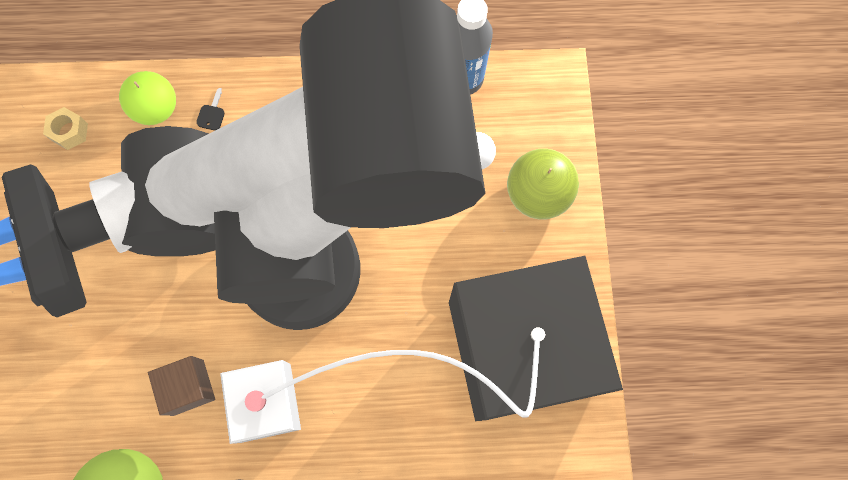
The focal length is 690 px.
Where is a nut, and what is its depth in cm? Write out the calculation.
Location: (59, 121)
Edges: (45, 117), (85, 139)
Size in the image = sqrt((85 - 45)**2 + (139 - 117)**2) = 46 px
Real size ~ 5.0 cm
Depth = focal length * real size / size in the image = 690 * 5.0 / 46 = 75.0 cm
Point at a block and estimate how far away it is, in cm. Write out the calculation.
Location: (181, 386)
Edges: (173, 362), (188, 409)
Size in the image = sqrt((188 - 173)**2 + (409 - 362)**2) = 49 px
Real size ~ 5.0 cm
Depth = focal length * real size / size in the image = 690 * 5.0 / 49 = 70.4 cm
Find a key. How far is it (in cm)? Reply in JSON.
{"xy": [211, 114], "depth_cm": 80.3}
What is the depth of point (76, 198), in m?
0.777
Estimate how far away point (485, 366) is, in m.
0.622
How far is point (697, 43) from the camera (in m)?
1.586
